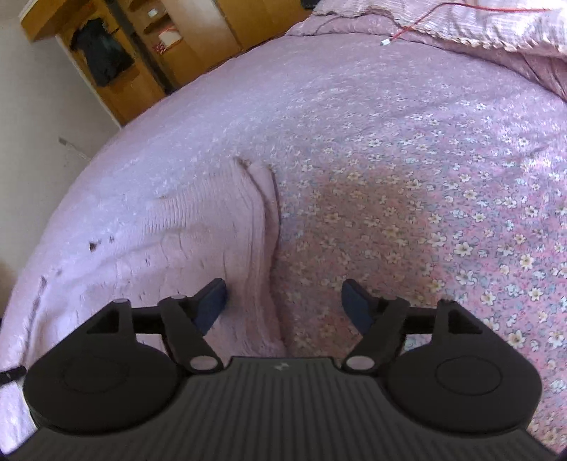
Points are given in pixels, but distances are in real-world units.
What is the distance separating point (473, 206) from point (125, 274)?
1.242 ft

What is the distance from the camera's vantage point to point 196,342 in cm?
6.4

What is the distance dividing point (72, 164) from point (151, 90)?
1.27 meters

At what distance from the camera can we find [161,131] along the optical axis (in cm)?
68.9

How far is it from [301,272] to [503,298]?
0.14m

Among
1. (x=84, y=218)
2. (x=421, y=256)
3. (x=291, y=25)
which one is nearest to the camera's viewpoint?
(x=421, y=256)

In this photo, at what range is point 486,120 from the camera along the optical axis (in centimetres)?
21.1

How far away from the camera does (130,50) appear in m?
2.13

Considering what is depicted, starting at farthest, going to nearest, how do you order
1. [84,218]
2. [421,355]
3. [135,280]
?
1. [84,218]
2. [135,280]
3. [421,355]

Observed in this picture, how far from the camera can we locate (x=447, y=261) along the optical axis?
0.491 ft

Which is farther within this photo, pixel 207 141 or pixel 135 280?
pixel 207 141

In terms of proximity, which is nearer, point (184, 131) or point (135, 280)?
point (135, 280)

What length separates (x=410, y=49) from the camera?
0.41 m

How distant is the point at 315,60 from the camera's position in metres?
0.55

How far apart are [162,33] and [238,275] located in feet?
9.71

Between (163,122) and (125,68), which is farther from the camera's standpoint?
(125,68)

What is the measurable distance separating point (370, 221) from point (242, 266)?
0.11 meters

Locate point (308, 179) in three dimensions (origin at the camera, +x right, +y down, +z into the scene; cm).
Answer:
(2.3, -4.5, 26.0)

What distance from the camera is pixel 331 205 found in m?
0.23

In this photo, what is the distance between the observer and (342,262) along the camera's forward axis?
184mm

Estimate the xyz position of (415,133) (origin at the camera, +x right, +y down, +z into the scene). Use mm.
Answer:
(137, -95, 242)

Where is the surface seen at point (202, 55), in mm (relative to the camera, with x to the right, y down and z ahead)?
(-814, -1676, 2135)

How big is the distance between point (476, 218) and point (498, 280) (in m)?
0.05
